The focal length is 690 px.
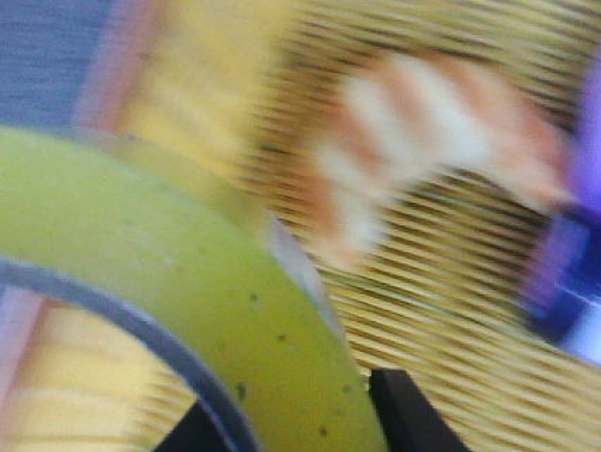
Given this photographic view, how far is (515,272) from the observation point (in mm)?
286

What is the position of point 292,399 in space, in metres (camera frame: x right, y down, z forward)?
(-0.001, 0.020, 0.078)

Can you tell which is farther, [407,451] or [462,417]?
[462,417]

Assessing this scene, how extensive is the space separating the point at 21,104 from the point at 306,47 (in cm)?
13.1

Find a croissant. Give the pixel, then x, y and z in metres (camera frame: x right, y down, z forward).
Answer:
[428,140], at (0.048, -0.032, 0.262)

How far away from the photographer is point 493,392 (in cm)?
27.7

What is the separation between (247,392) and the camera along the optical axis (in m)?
0.08

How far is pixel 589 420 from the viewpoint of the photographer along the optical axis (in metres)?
0.27

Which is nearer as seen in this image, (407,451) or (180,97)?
(407,451)

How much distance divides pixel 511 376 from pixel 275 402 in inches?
8.80

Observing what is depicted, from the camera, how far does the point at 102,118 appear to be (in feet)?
0.78

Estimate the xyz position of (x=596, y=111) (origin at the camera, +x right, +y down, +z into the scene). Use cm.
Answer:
(10.7, -4.1, 25.2)

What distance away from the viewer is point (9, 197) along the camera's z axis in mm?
73

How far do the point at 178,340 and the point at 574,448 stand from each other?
0.800 ft

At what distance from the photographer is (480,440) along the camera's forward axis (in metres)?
0.27

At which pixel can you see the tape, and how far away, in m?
[201, 293], 0.075 m

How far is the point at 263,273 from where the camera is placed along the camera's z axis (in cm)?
7.8

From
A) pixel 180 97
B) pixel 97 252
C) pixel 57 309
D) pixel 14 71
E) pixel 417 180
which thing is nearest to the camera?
pixel 97 252

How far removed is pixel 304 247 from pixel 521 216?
9.2 cm
